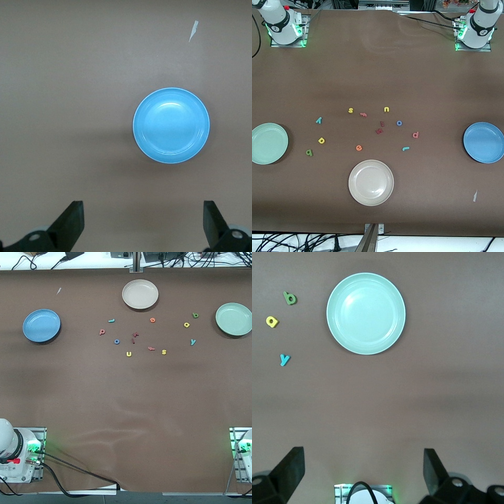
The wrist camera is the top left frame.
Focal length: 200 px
The blue plate at [170, 124] is the target. How far do I shift sideways and vertically to align, in inches? Answer in JSON. Positive means right and up.
Answer: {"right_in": 1.8, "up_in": 1.5}
I'd like the distance from the camera to the blue plate at [170, 124]. [inches] Answer in JSON.
Answer: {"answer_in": 21.2}
